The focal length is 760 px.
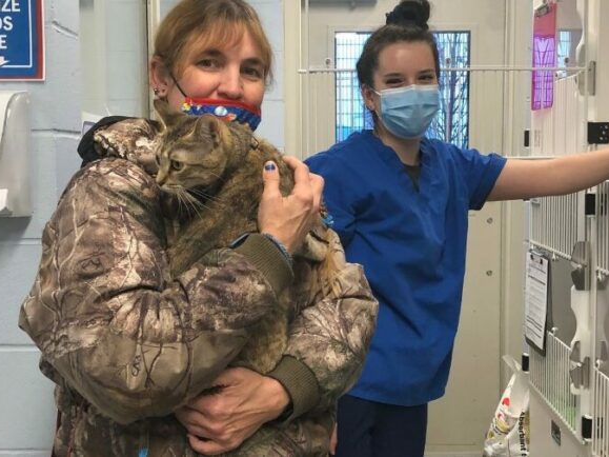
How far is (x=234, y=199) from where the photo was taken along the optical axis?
100cm

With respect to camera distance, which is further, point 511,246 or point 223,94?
point 511,246

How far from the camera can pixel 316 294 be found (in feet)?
3.60

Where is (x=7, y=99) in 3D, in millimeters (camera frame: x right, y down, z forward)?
(-549, -239, 1432)

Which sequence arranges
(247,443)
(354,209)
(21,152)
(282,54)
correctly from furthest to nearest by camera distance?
1. (282,54)
2. (354,209)
3. (21,152)
4. (247,443)

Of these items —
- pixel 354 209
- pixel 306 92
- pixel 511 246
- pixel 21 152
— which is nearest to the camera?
pixel 21 152

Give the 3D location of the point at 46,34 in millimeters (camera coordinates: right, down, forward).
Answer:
(-496, -374, 1486)

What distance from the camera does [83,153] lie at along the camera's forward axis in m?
0.99

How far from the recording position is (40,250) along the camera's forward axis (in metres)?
1.51

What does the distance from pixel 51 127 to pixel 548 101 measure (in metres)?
1.23

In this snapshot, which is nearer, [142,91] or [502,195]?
[502,195]

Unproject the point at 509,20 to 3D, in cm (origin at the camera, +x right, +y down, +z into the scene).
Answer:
(78, -79, 290)

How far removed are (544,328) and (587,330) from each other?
0.33m

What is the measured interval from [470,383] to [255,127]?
2.29 metres

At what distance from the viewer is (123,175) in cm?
93

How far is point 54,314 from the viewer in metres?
0.87

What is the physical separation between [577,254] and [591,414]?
35 centimetres

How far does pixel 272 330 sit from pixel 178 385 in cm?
18

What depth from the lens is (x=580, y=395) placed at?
1.70 metres

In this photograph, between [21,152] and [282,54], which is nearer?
[21,152]

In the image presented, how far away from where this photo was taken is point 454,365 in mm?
3153

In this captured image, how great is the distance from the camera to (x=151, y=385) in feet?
2.73

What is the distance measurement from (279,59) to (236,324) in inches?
71.9
